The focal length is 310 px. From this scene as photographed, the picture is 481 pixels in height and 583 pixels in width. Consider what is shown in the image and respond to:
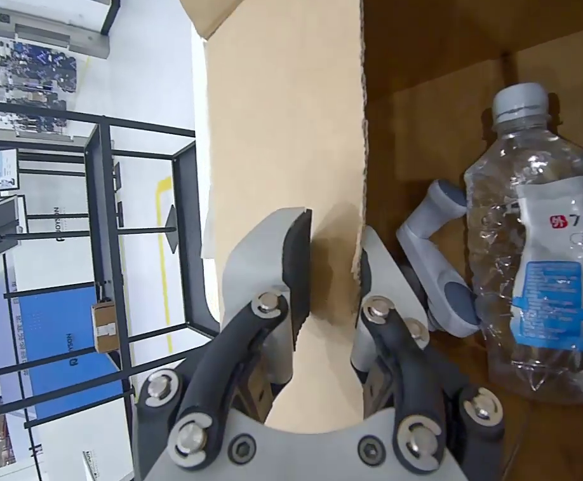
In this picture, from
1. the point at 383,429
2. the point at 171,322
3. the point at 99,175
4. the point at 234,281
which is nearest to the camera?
the point at 383,429

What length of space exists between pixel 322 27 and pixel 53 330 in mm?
4039

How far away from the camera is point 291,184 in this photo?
14.9 cm

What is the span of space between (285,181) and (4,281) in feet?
13.639

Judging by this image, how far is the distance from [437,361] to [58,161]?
166.24 inches

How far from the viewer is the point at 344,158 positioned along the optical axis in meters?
0.122

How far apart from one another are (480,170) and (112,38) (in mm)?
4481

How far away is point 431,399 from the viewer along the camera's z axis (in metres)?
0.063

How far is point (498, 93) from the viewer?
7.33 inches

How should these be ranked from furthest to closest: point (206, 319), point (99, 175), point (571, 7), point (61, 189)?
point (61, 189), point (206, 319), point (99, 175), point (571, 7)

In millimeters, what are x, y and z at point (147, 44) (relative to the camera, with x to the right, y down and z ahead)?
(-1238, -1671, 2556)

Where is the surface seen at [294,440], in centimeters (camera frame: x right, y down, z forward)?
(0.1, 3.9, 5.9)

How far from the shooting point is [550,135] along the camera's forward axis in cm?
16.8

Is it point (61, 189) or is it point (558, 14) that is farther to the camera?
point (61, 189)

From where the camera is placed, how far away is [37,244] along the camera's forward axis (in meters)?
3.295

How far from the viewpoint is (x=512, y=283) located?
0.184 m

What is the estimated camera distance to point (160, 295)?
2.652 metres

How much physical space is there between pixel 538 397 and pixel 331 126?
0.679ft

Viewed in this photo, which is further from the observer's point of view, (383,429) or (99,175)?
(99,175)

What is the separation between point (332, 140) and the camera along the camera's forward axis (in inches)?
4.98

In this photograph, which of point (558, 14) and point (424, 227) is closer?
point (558, 14)

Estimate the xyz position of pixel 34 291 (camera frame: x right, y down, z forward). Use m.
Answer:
(-2.596, 0.519, 3.064)

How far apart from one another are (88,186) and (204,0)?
1.254 metres
